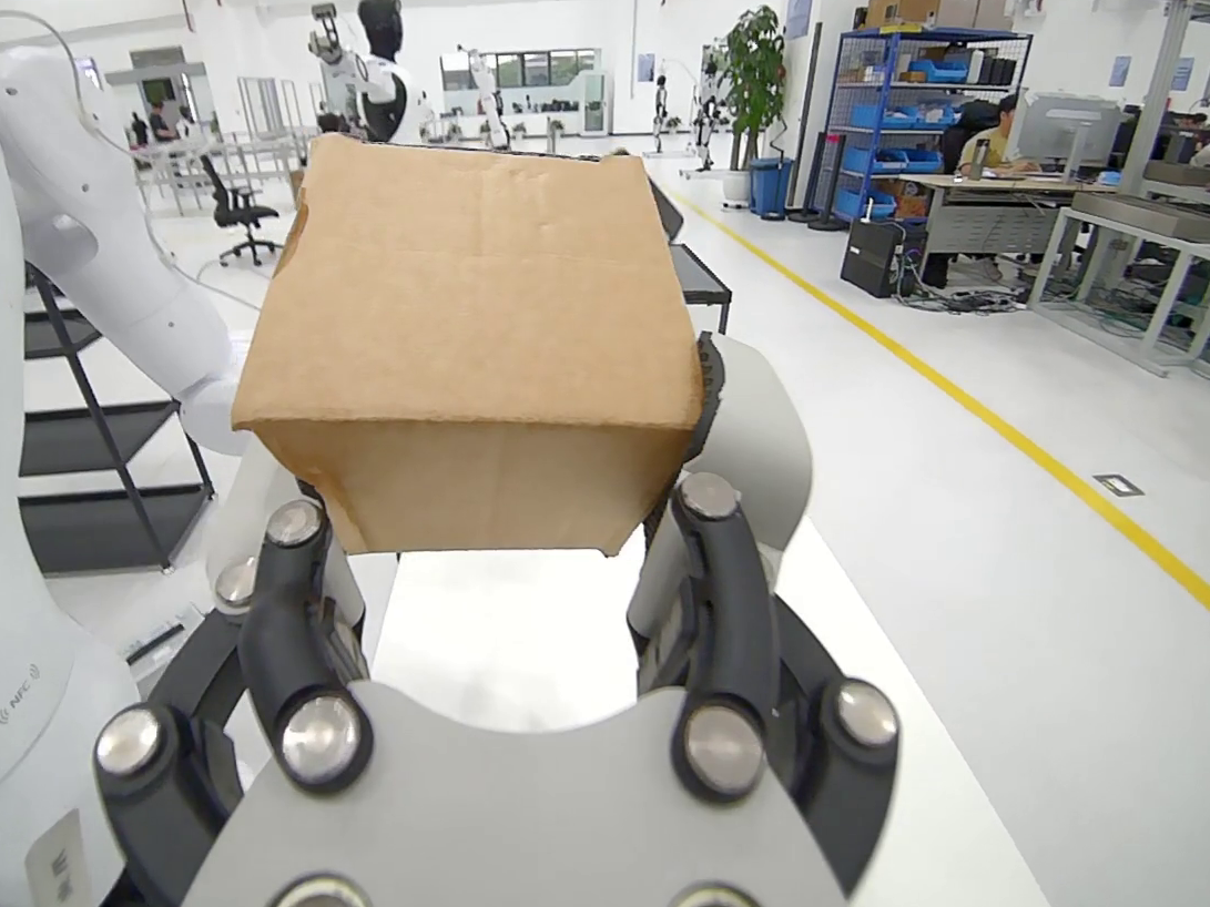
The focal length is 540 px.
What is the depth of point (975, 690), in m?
1.159
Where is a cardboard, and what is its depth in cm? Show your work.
Pixel: (474, 362)
Edge pixels: (254, 337), (698, 369)
Span in pixels = sqrt((698 - 254)^2 + (369 - 337)^2) = 445 px
Physical span: about 7.8 cm
Distance = focal length * physical span / span in pixels = 540 * 7.8 / 445 = 9.5 cm
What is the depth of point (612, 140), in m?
6.514
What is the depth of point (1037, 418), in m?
2.107
